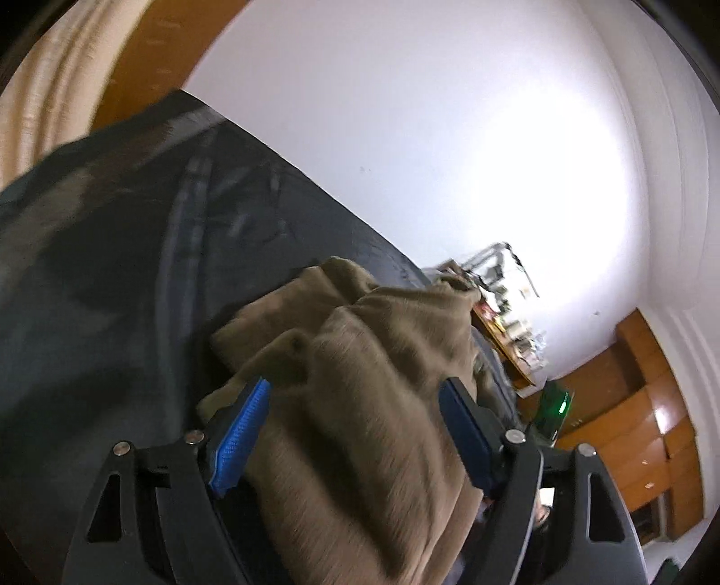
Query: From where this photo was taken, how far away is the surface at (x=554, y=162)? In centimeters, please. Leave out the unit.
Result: 135.5
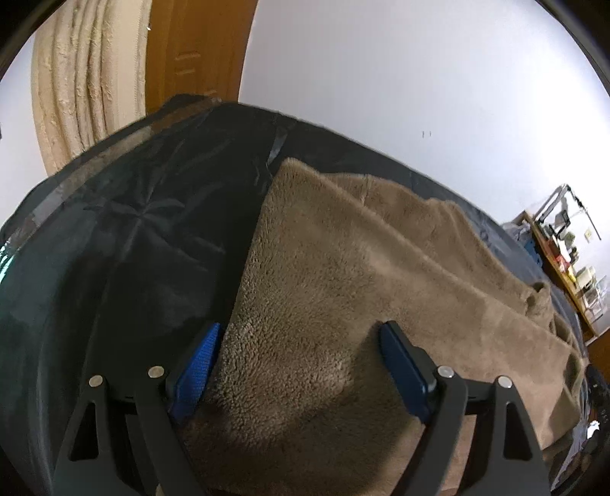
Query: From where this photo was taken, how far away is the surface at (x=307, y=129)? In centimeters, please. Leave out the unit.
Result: 30.7
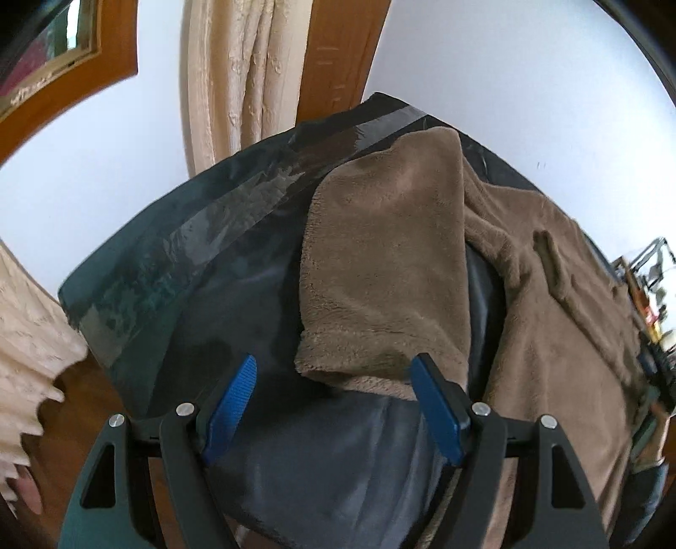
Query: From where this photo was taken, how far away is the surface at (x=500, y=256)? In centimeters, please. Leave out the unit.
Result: 22.1
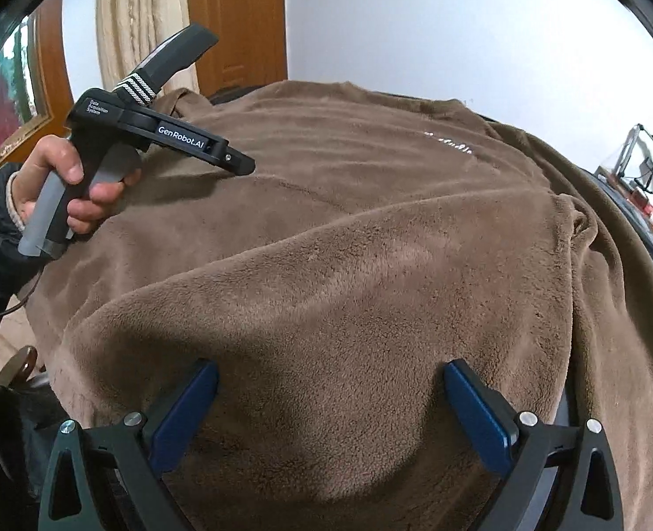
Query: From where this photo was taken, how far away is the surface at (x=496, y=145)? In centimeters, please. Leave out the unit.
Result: 27.3
